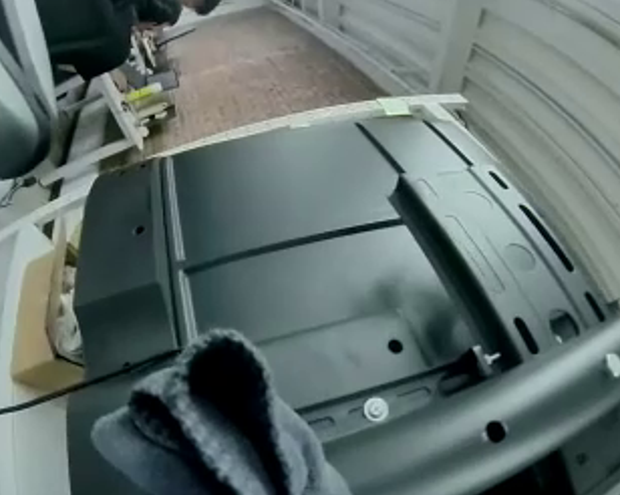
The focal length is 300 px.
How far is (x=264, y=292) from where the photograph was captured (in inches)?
11.90

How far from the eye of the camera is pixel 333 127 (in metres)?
0.541

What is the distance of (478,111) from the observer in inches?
82.10

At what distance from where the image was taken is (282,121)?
2.880ft

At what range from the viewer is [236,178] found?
435 millimetres

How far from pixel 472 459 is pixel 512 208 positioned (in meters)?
0.253

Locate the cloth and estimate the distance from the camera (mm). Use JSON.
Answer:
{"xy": [224, 433], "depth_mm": 66}

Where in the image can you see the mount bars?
[562,385]

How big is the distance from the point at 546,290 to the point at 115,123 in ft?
10.093

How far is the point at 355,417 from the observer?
0.193m

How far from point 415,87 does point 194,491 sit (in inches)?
105.98

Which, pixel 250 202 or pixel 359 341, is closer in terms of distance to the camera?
pixel 359 341

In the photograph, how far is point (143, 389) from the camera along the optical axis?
2.77 inches

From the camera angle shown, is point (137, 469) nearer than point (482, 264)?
Yes

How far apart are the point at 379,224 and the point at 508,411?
0.281 meters

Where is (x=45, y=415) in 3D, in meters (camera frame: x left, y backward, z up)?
(0.619, -0.471, -0.349)

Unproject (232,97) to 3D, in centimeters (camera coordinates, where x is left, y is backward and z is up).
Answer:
(59.0, -247.4, 124.7)

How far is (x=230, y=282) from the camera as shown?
0.310 m

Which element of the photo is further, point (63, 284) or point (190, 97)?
point (190, 97)
